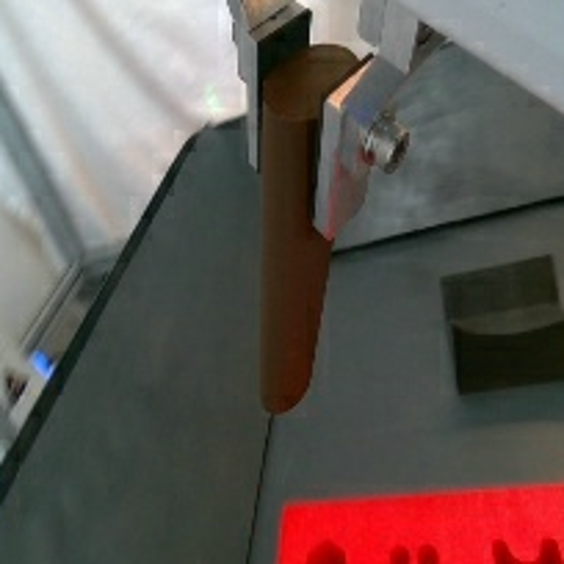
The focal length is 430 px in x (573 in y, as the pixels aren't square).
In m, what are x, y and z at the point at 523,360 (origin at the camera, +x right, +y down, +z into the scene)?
(0.233, 0.057, 0.419)

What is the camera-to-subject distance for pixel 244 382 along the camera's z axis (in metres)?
0.511

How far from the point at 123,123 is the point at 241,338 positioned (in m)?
0.502

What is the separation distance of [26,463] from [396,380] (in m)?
0.366

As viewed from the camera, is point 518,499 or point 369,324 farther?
point 369,324

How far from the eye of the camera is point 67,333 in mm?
862

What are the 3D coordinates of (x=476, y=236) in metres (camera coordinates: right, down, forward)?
(0.266, -0.047, 0.591)

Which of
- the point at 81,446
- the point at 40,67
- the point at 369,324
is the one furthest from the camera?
the point at 40,67

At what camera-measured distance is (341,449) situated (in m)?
0.459

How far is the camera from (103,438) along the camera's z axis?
15.46 inches

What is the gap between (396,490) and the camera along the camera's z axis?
16.23 inches

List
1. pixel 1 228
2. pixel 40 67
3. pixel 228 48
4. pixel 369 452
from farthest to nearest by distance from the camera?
1. pixel 1 228
2. pixel 40 67
3. pixel 228 48
4. pixel 369 452

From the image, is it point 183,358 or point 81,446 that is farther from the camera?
point 183,358

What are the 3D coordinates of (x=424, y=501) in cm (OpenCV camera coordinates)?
(11.2, 13.0, 34.4)

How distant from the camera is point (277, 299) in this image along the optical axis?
6.60 inches

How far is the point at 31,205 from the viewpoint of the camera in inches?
36.70

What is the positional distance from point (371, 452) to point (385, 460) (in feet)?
0.053

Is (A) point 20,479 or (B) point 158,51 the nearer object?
(A) point 20,479

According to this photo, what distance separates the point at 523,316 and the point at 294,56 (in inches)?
17.44

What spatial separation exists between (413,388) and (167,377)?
0.871 ft

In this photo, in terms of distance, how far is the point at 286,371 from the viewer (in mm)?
204

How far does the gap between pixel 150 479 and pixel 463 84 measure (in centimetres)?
56.7

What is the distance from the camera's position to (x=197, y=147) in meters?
0.680
